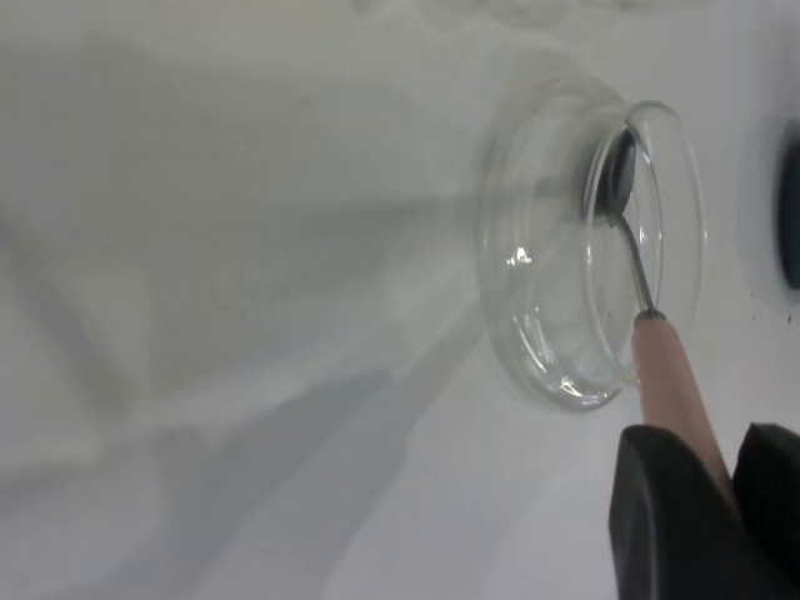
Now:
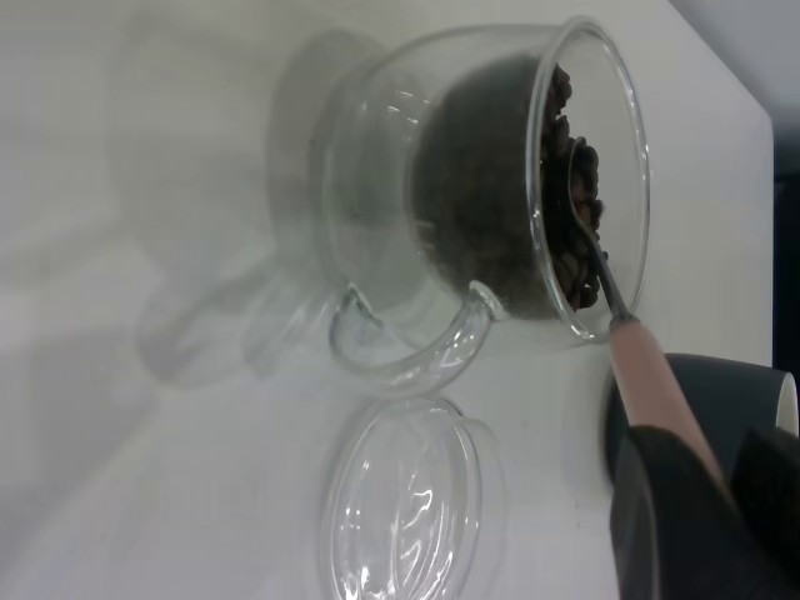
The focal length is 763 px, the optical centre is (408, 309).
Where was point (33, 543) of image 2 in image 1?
[111, 127]
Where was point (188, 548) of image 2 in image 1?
[320, 201]
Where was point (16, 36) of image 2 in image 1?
out of view
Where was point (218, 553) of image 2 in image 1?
[358, 219]
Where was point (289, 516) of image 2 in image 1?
[440, 200]
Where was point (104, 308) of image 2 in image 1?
out of view
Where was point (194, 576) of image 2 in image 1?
[331, 242]
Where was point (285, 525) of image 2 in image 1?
[436, 210]
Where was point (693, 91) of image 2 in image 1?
out of view
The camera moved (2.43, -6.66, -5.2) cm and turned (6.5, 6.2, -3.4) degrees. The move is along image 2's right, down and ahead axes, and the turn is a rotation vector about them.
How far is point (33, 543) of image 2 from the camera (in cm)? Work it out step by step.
Same point in image 1: (111, 127)
Lens distortion: small
Without the rotation = (111, 127) rotated by (-6.5, -6.2, 3.4) degrees = (29, 190)
Disparity in y = 190 - 543 = -353 px
Pixels from centre = 190 - 309 = -119 px
Depth = (focal length * move down - pixels from centre * move ahead) / disparity = (763 * (-6.66) - (-119) * (-5.2)) / (-353) = (-5081.58 - 618.8) / (-353) = -5700.38 / (-353) = 16.1 cm
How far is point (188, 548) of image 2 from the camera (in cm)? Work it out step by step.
Same point in image 1: (320, 201)
Lens distortion: small
Without the rotation = (320, 201) rotated by (-6.5, -6.2, 3.4) degrees = (240, 280)
Disparity in y = 280 - 548 = -268 px
Pixels from centre = 280 - 309 = -29 px
Depth = (focal length * move down - pixels from centre * move ahead) / disparity = (763 * (-6.66) - (-29) * (-5.2)) / (-268) = (-5081.58 - 150.8) / (-268) = -5232.38 / (-268) = 19.5 cm
